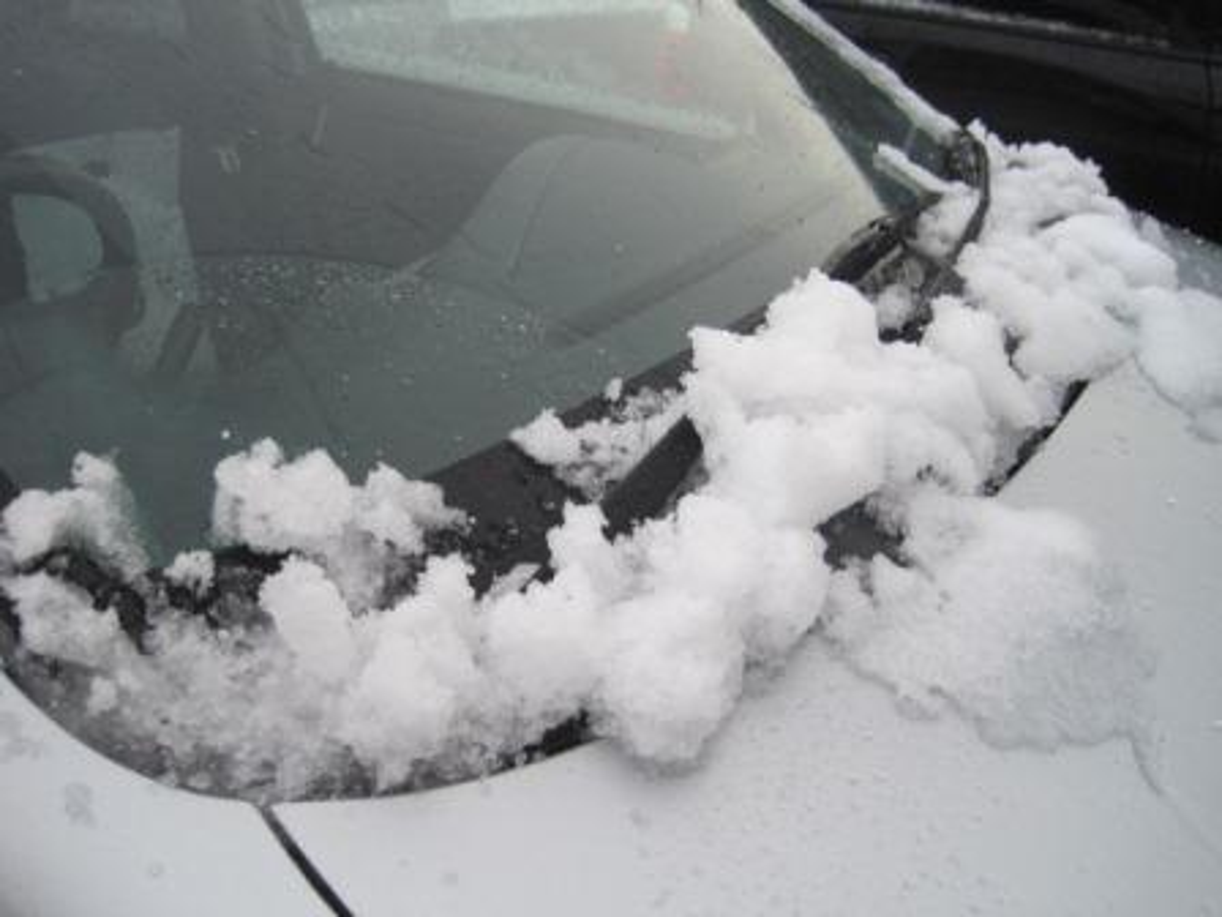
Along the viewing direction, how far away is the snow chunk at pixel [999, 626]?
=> About 1.40 m.
